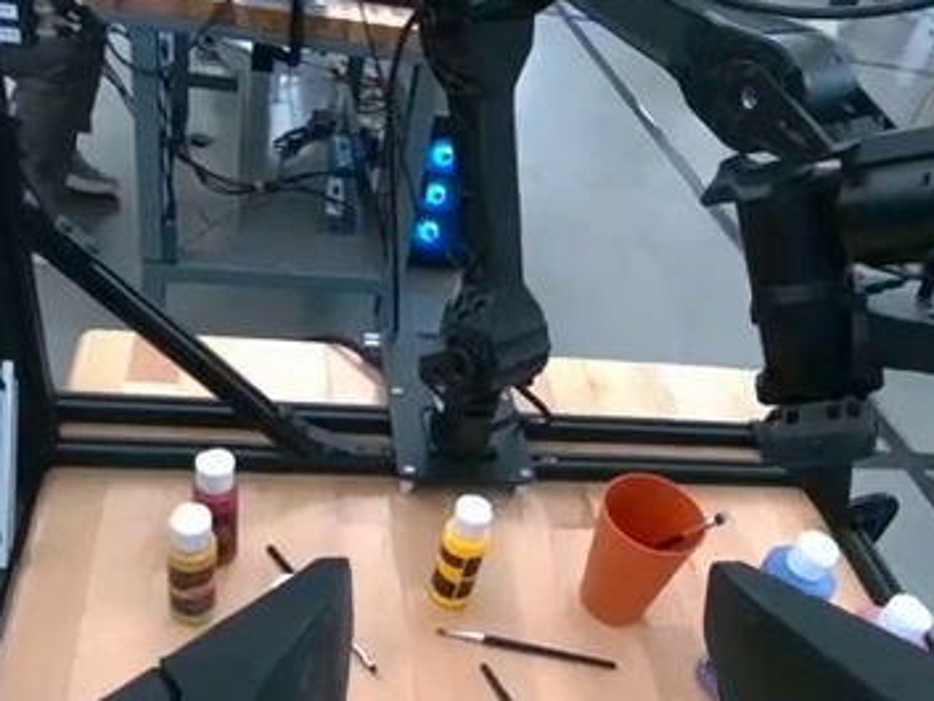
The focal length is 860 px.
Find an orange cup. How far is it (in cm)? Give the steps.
Position in the image: (654, 511)
Opposite edges: (583, 604), (677, 486)
Span in the image = sqrt((677 - 583)^2 + (604 - 486)^2) = 151 px
Physical span ≈ 12.1 cm
Depth = focal length * physical span / span in the image = 860 * 12.1 / 151 = 68.9 cm
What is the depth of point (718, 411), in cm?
93.4
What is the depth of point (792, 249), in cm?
45.7
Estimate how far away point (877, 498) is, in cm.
82.7
